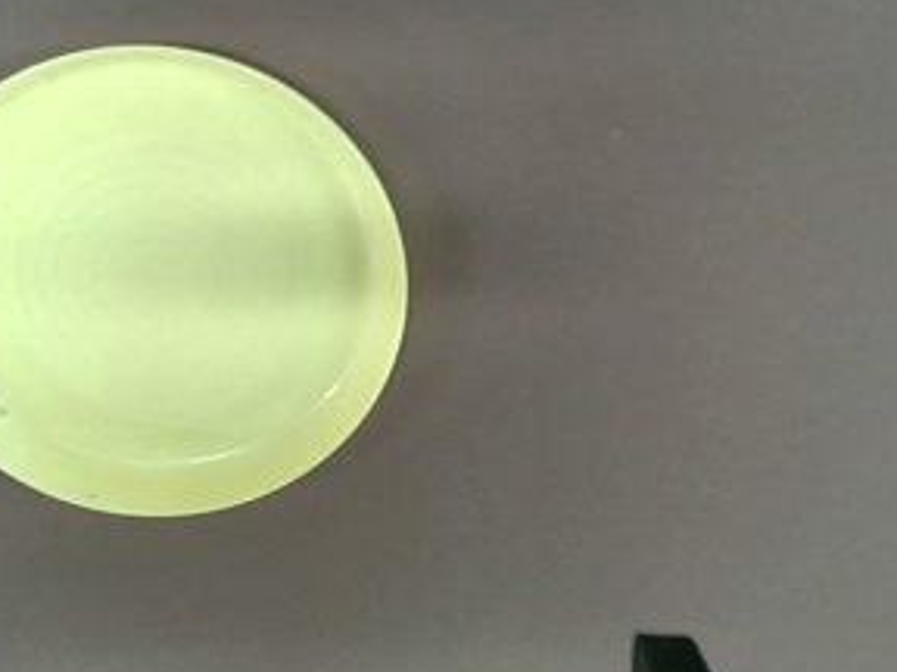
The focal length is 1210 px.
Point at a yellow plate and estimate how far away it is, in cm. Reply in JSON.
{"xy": [147, 262], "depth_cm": 44.8}
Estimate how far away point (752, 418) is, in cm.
48.4
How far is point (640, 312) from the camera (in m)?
0.466
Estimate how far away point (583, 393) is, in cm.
47.7
